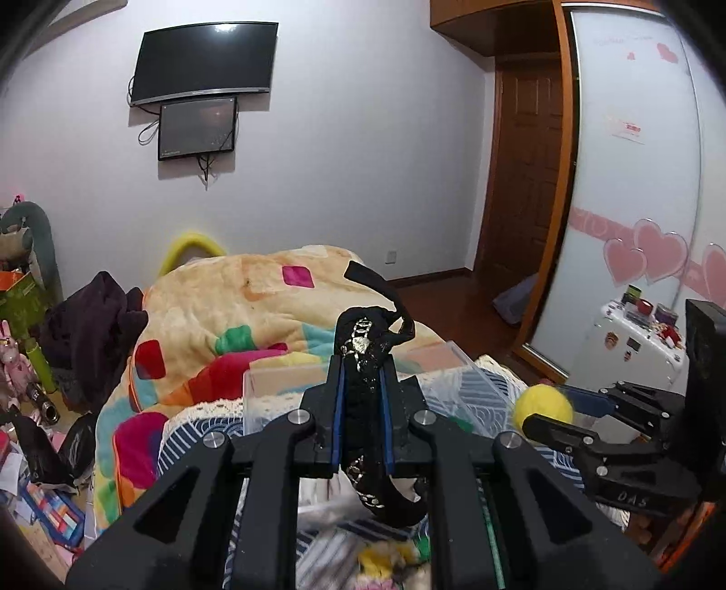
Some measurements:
Operator: Need depth of the colourful blanket at pixel (254, 300) from the camera.
Robot: 64 cm.
Operator: Would you say the black-trimmed white underwear at pixel (368, 344) is behind the wooden door at pixel (522, 181), depth-wise, from the camera's view?
Robot: No.
Operator: What depth does the camera see the spot at pixel (491, 119) at?
Robot: 177 cm.
Operator: What's the difference between how far the spot at pixel (516, 229) is and how far the spot at pixel (255, 381) is from the camera?
Robot: 158 cm.
Operator: Along the camera's optical axis, how much farther is the spot at pixel (432, 238) than the spot at pixel (207, 376)?
Robot: 165 cm.
Operator: At what distance from the camera does the spot at pixel (153, 292) appear?
Robot: 61 cm.
Operator: Determine the distance from the black-trimmed white underwear at pixel (368, 344) to the colourful blanket at pixel (254, 300).
Robot: 59 cm.
Operator: Estimate the distance between the camera and the spot at pixel (290, 240).
Robot: 153 cm.
